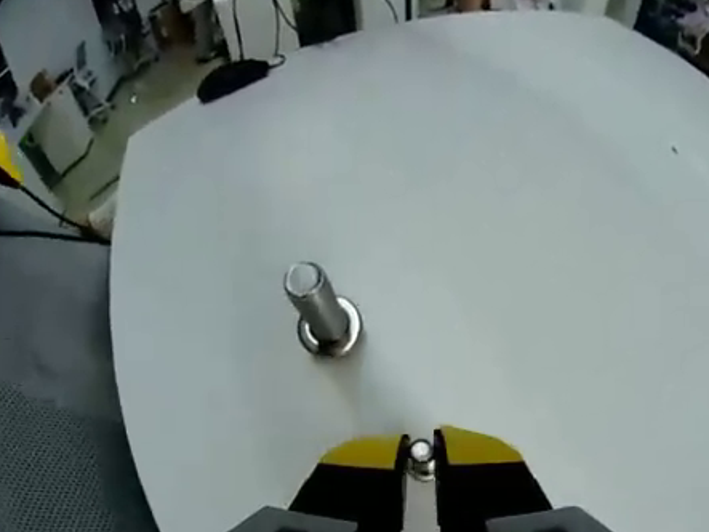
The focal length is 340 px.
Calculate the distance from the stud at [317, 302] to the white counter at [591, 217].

Straight line: 0.212 meters.

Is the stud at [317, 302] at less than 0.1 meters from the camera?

no

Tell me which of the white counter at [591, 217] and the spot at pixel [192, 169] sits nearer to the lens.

It's the white counter at [591, 217].

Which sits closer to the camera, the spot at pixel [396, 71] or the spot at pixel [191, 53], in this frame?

I'd say the spot at pixel [396, 71].

